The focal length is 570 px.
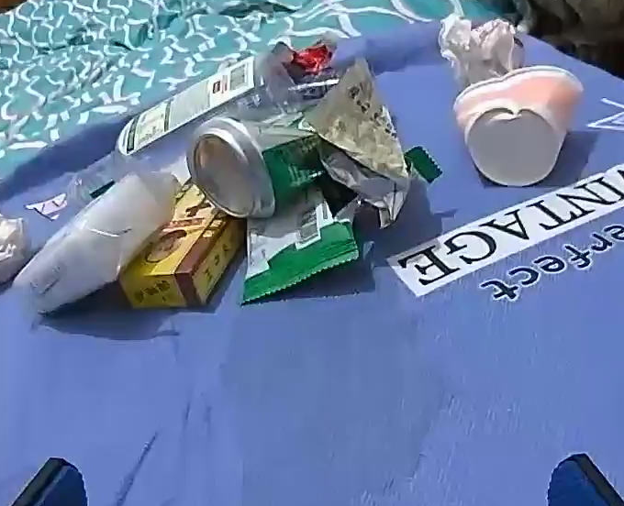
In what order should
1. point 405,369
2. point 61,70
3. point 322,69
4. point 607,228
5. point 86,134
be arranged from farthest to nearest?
1. point 61,70
2. point 86,134
3. point 322,69
4. point 607,228
5. point 405,369

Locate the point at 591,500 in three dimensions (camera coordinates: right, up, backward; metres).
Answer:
(0.051, -0.043, -0.086)

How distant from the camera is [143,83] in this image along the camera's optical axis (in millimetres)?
897

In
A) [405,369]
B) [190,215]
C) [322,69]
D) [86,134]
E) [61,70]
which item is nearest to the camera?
[405,369]

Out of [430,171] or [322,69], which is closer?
[430,171]

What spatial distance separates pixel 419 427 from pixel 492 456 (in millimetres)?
30

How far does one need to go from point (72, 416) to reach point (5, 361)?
9.1cm

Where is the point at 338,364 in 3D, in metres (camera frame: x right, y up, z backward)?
(0.011, -0.046, -0.233)

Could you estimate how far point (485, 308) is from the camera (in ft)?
0.774

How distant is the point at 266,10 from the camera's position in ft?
3.634

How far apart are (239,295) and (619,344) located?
0.608 ft

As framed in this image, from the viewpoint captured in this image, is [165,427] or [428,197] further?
[428,197]

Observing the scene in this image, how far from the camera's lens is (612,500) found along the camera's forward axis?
3.22 inches

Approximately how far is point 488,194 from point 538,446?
17.0 cm

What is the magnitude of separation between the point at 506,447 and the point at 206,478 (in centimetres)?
11.1

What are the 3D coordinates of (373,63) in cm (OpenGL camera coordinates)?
(6.3, 19.8, -56.4)

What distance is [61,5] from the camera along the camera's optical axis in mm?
1730

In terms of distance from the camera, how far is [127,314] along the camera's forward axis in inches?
12.03

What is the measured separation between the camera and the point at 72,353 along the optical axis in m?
0.291

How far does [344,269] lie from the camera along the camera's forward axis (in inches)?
11.23

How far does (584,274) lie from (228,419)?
6.67 inches

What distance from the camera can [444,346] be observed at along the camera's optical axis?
225 mm

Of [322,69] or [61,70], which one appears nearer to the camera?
[322,69]
